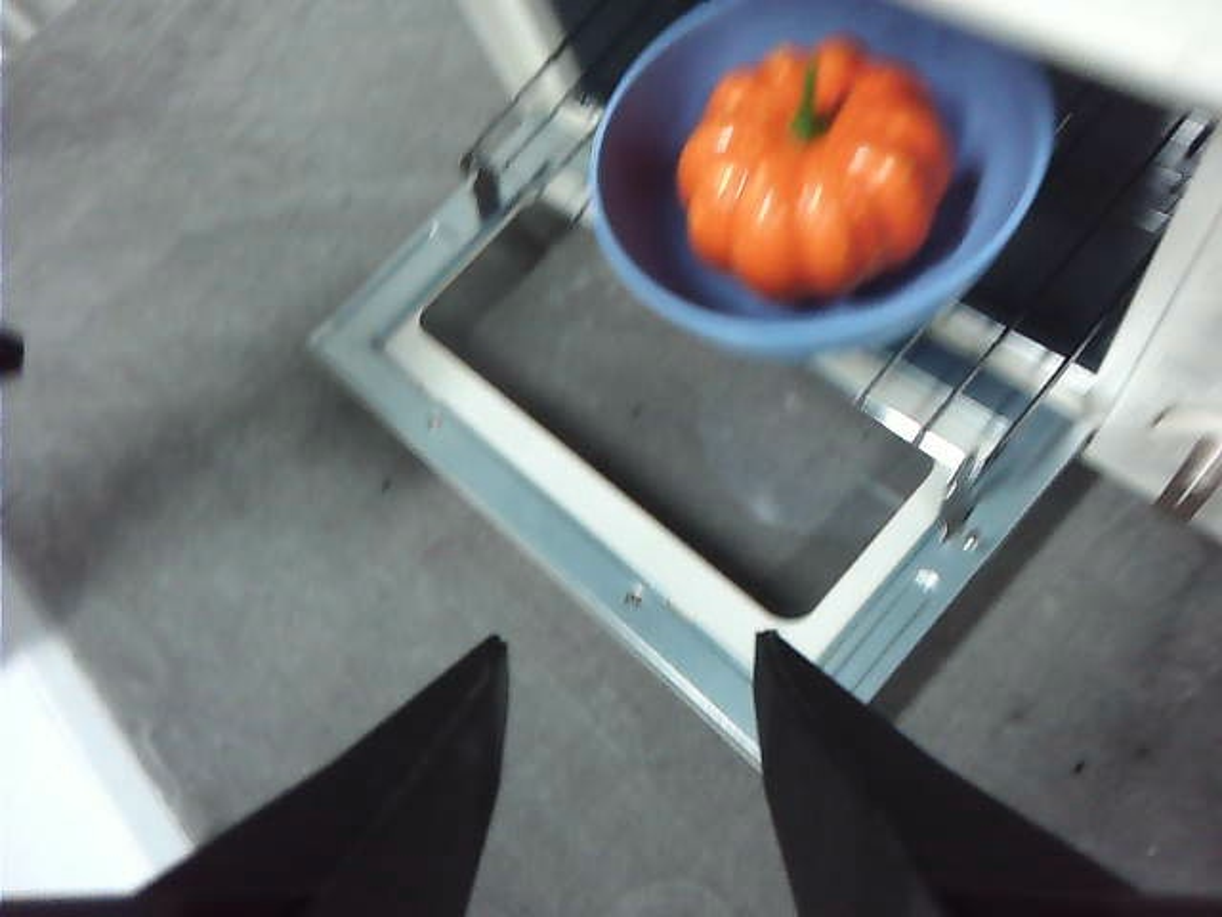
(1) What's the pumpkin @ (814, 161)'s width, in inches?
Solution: The pumpkin @ (814, 161): about 3.2 in.
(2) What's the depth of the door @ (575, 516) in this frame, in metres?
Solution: 0.336 m from the camera.
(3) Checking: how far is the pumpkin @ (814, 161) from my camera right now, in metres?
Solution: 0.251 m from the camera.
